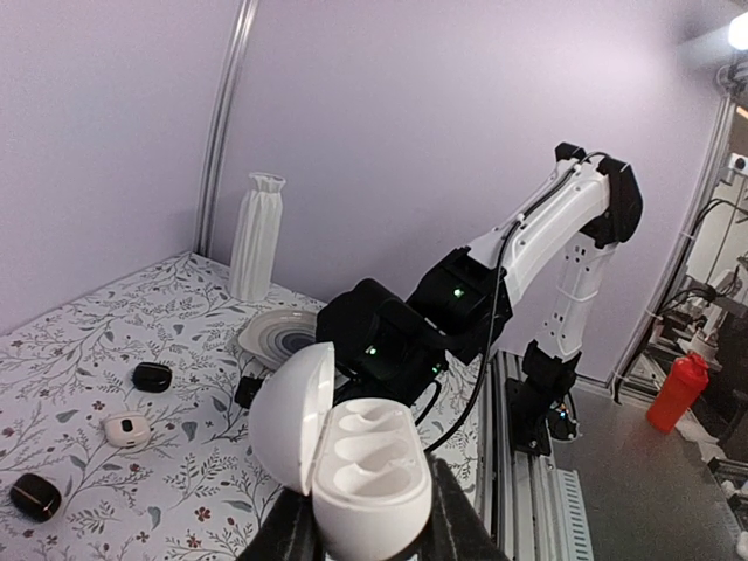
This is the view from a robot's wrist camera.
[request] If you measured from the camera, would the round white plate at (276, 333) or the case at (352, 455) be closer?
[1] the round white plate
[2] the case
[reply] [2] the case
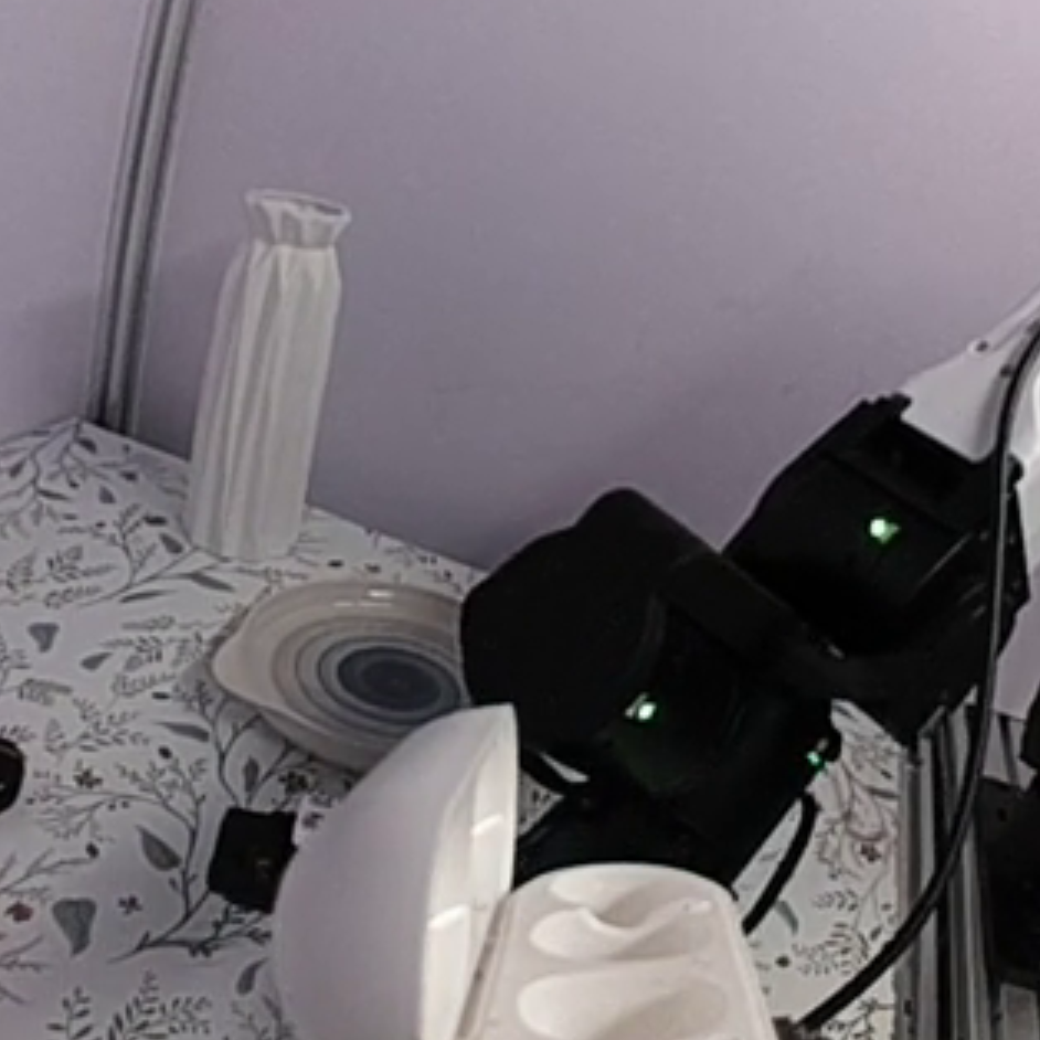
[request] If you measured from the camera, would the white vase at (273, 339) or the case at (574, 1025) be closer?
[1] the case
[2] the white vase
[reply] [1] the case
